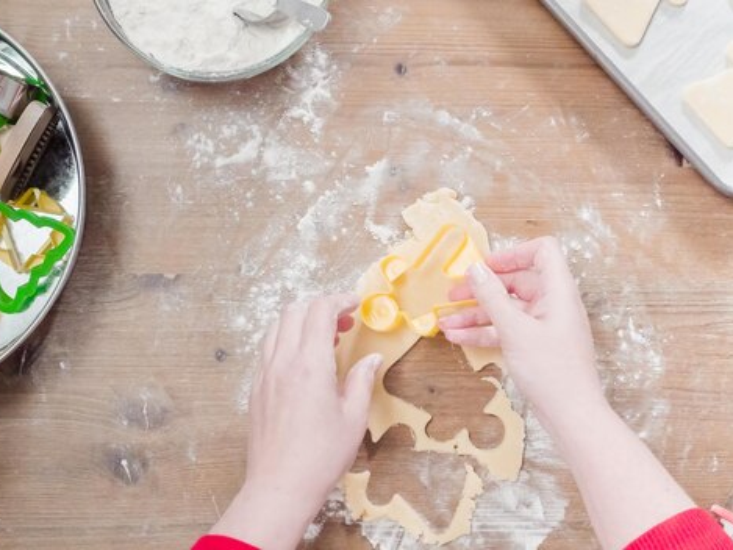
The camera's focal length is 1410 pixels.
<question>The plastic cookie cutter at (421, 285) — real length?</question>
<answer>11 cm</answer>
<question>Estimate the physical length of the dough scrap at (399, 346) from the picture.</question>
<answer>28 cm</answer>
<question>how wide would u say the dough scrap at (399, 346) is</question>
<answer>13 cm</answer>
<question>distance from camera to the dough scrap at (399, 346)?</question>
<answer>113 cm</answer>
